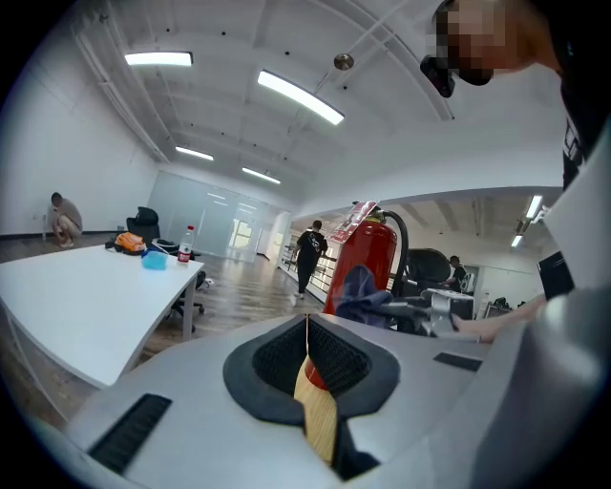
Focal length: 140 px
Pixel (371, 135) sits 250 centimeters from the camera.
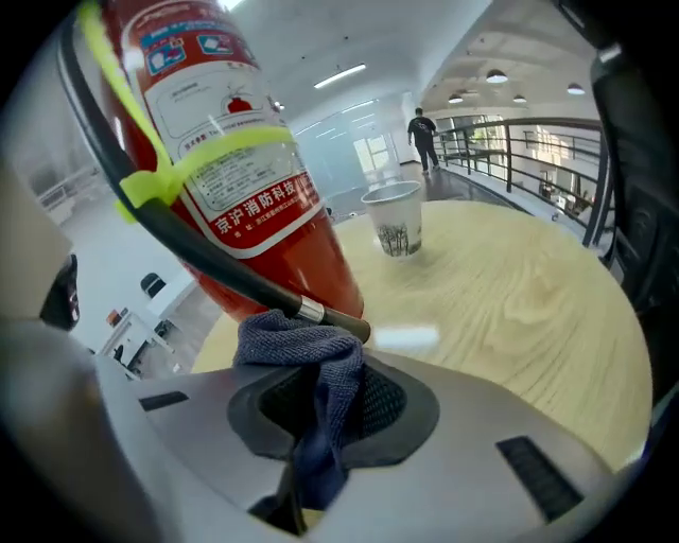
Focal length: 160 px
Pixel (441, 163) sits 329 centimeters from the camera.
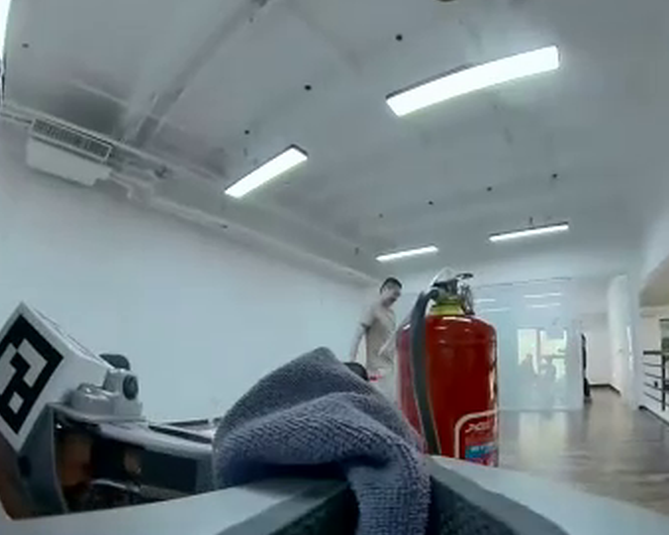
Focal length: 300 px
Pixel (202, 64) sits 249 centimeters from the camera.
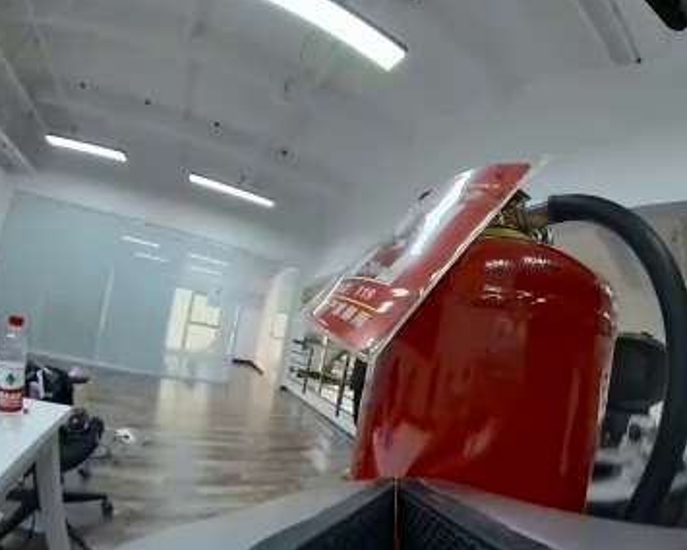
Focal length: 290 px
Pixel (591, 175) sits 162 centimeters from the camera.
